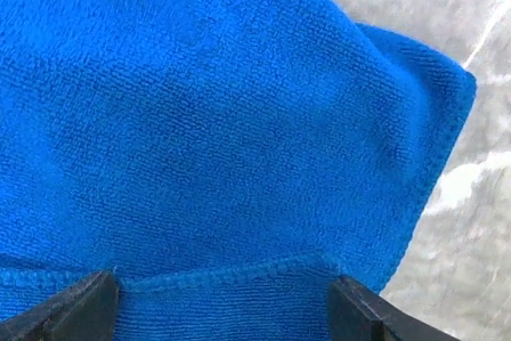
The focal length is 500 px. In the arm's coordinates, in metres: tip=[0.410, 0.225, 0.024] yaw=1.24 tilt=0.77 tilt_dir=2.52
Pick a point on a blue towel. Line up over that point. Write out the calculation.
Blue towel: pixel (37, 118)
Where the gripper would land: (212, 277)
Offset right in the picture ≈ -0.050 m
Offset up in the picture ≈ 0.050 m
Picture right, in the arm's axes = (cos(yaw), sin(yaw)) = (cos(1.24), sin(1.24)) = (0.325, 0.946)
Picture up, in the arm's axes = (-sin(yaw), cos(yaw)) = (-0.946, 0.325)
Move = offset right × picture right + offset up × picture up = -0.050 × (0.325, 0.946) + 0.050 × (-0.946, 0.325) = (-0.064, -0.031) m
Target = tip + move = (0.410, 0.225) + (-0.064, -0.031) = (0.346, 0.194) m
Distance to move = √((-0.064)² + (-0.031)²) = 0.071 m
Already lined up (within 0.02 m)? 0.071 ≥ 0.02, so no
